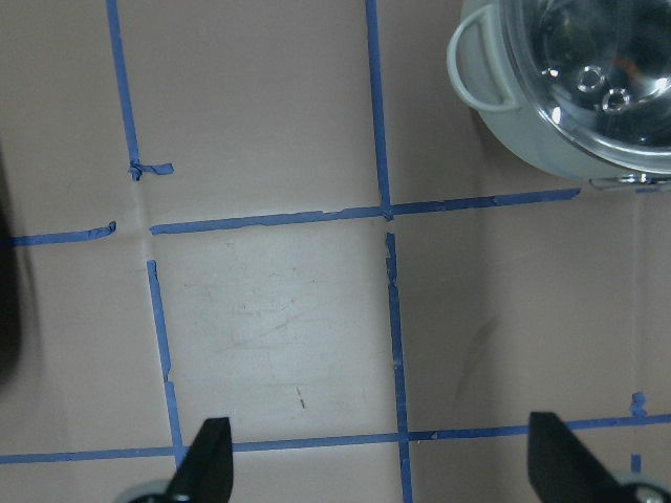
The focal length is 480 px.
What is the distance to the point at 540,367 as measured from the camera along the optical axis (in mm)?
487

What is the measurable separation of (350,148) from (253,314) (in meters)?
0.191

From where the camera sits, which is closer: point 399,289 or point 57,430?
point 399,289

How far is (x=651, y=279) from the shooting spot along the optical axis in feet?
1.536

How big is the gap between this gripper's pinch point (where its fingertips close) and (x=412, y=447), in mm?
382

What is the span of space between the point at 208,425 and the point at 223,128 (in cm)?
36.8

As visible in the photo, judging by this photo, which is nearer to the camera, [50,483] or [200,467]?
[200,467]

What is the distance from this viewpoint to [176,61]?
45.1 cm

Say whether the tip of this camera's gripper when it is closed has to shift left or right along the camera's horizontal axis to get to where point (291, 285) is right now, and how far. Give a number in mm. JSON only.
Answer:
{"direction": "left", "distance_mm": 60}

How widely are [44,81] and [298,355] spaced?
360 millimetres

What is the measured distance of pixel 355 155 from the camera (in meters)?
0.459

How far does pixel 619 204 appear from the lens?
45.8cm

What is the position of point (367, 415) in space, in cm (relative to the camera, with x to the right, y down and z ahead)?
(2.8, 17.1, 50.1)

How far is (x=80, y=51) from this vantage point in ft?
1.484

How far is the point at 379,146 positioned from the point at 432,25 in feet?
0.382

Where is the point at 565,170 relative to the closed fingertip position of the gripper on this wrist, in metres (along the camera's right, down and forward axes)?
(0.156, -0.119, 0.201)

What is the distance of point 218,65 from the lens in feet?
1.476

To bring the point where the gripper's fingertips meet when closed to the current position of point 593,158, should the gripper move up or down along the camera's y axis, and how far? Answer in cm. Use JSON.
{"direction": "up", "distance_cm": 12.0}

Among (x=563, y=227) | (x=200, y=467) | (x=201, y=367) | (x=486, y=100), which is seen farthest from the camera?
(x=201, y=367)

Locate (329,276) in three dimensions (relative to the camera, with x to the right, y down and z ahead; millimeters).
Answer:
(-10, 25, 479)

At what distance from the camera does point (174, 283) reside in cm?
48.6

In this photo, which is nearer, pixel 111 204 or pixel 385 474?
pixel 111 204

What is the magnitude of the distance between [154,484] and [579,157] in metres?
0.518

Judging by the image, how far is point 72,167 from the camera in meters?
0.471

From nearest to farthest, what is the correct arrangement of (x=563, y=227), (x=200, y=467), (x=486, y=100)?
(x=200, y=467) < (x=486, y=100) < (x=563, y=227)

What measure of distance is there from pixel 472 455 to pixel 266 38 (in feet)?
1.513

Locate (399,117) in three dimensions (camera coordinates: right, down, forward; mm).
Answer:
(56, -124, 452)
